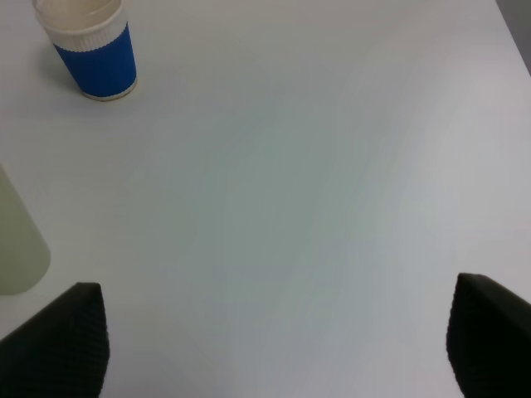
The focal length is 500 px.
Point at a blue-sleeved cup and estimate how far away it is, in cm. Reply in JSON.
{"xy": [87, 31], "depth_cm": 41.1}
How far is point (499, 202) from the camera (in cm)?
40.9
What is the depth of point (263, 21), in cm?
56.0
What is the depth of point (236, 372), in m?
0.334
